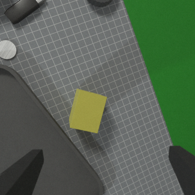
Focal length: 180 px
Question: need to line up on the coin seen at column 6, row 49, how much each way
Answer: Left by 12.4 cm / up by 6.0 cm

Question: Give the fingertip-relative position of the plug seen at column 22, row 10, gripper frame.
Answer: Left by 10.1 cm / up by 10.6 cm / forward by 14.0 cm

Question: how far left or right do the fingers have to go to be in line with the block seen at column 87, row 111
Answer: Left by 2.0 cm

